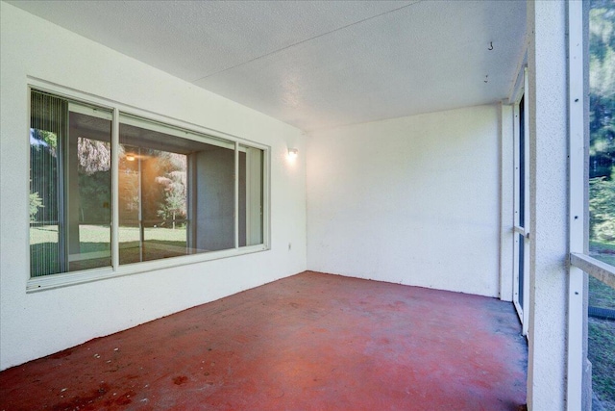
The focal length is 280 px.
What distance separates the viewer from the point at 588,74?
1425 millimetres

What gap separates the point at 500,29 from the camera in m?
2.41

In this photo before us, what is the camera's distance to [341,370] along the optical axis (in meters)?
2.23

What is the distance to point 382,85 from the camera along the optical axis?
3.54 m

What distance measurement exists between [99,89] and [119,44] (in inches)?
18.9

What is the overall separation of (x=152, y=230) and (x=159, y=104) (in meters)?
1.51

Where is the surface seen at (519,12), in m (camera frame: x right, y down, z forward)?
(1.66, -1.51, 2.20)

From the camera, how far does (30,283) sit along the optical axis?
2330mm

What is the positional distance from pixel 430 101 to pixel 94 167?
426 centimetres

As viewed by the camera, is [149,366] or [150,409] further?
[149,366]

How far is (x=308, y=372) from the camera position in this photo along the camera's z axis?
2.21 metres

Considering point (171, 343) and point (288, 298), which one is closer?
point (171, 343)

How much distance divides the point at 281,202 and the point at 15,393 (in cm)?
380

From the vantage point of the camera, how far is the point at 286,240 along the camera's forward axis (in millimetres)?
5266

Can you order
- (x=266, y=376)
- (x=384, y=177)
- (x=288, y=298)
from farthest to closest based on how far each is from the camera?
(x=384, y=177) → (x=288, y=298) → (x=266, y=376)

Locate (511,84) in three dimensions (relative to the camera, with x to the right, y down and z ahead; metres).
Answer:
(2.50, -1.48, 3.43)

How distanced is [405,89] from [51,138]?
3.90 metres

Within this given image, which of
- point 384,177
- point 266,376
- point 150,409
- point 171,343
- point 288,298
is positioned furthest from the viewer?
point 384,177

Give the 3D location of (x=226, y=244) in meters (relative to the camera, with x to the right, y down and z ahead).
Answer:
(-1.23, 0.60, 4.24)

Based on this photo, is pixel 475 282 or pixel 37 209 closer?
pixel 37 209

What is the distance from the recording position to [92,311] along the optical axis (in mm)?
2660

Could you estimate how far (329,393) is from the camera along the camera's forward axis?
76.9 inches

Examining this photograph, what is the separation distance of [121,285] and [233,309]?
1.27m
